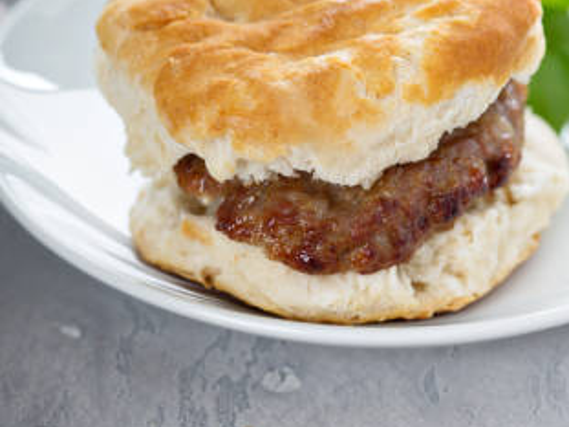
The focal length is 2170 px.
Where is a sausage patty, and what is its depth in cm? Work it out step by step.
Position in the image: (368, 211)
Edge pixels: (218, 229), (518, 160)
Size in the image = sqrt((518 - 218)^2 + (229 - 160)^2) = 308 px
Real size ≈ 5.5 cm
Depth = focal length * real size / size in the image = 2170 * 5.5 / 308 = 38.8 cm
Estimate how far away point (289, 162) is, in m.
0.384
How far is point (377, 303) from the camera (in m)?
0.387
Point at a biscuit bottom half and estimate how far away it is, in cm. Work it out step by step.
Position in the image: (383, 290)
Edge pixels: (149, 261), (547, 224)
Size in the image = sqrt((547 - 149)^2 + (261 - 224)^2) = 400 px
Real size ≈ 7.3 cm
Depth = focal length * real size / size in the image = 2170 * 7.3 / 400 = 39.6 cm
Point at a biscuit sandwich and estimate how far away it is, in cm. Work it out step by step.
Position in the image: (335, 107)
Edge pixels: (108, 4), (555, 209)
Size in the image = sqrt((555 - 108)^2 + (209 - 4)^2) = 492 px
Real size ≈ 8.9 cm
Depth = focal length * real size / size in the image = 2170 * 8.9 / 492 = 39.3 cm
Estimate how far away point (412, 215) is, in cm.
38.9
